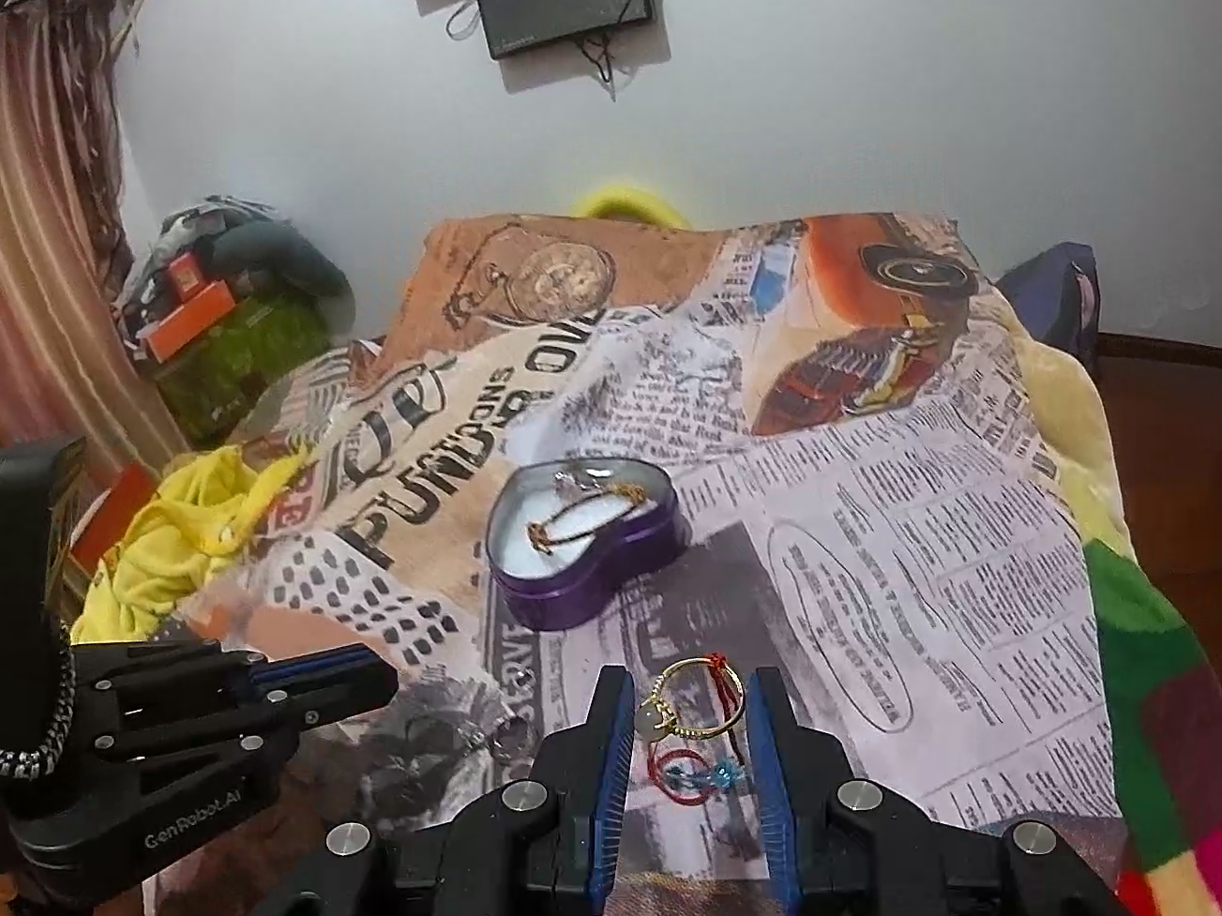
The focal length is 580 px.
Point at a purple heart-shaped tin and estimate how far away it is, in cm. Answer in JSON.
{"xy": [556, 590], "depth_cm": 25.6}
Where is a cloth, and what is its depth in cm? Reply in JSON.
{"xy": [202, 514], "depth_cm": 52.6}
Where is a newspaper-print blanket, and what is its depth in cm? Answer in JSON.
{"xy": [899, 497], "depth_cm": 29.3}
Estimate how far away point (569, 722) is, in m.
0.220
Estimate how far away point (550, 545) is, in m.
0.275
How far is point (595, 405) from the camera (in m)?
0.386
